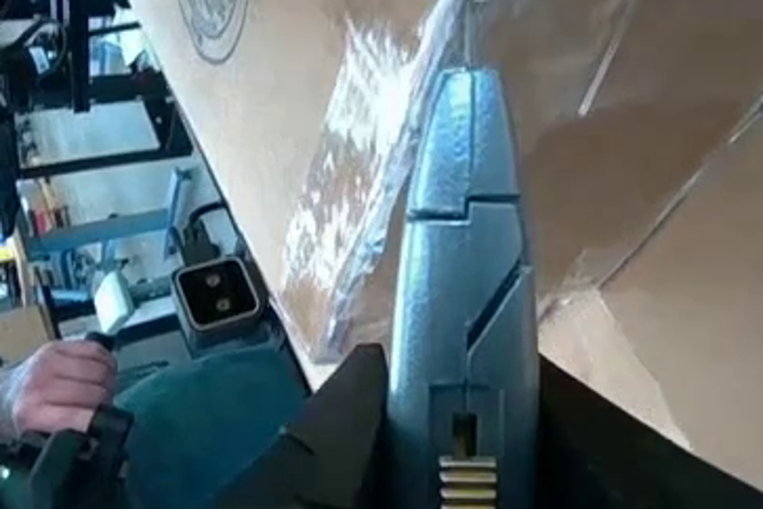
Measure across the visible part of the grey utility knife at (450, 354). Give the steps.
True span ≈ 1.6 cm
Opposite edges: (391, 353), (536, 357)
Span in the image = √((536 - 391)² + (357 - 353)²) = 145 px
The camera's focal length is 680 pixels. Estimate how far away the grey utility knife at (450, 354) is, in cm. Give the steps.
Depth = focal length × true span / span in the image = 680 × 1.6 / 145 = 7.5 cm
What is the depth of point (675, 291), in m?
0.17
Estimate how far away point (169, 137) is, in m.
2.58
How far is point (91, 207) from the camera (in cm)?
349.0
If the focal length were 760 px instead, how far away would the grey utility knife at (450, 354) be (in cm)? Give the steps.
Depth = focal length × true span / span in the image = 760 × 1.6 / 145 = 8.4 cm
